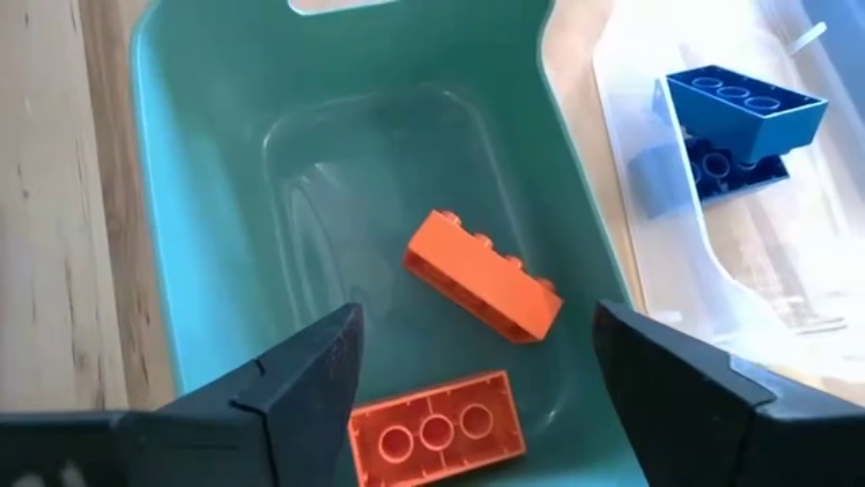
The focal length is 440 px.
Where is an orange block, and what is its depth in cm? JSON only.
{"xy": [427, 434], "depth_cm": 17.0}
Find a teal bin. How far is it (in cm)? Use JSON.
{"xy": [341, 121], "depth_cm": 21.5}
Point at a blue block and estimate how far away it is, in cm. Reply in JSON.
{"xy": [758, 119], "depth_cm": 18.0}
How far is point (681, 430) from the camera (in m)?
0.07
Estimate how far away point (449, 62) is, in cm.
20.5
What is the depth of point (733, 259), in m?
0.23
